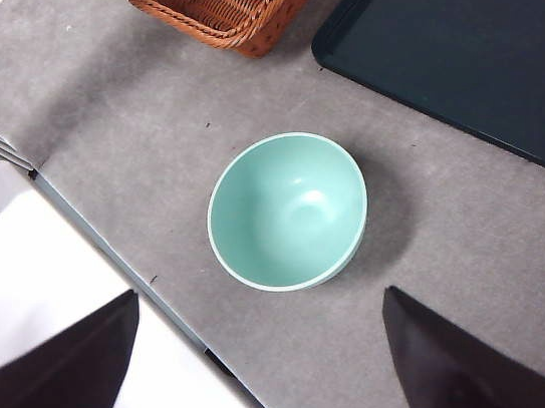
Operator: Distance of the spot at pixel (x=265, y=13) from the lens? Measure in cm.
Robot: 39 centimetres
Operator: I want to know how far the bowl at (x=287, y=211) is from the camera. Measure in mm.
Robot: 378 millimetres
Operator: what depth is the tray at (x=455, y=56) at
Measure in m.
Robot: 0.37 metres
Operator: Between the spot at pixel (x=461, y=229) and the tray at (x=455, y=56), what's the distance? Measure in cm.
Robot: 15 centimetres
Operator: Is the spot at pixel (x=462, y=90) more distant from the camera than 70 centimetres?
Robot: no
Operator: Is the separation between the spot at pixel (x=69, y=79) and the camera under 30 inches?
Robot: yes
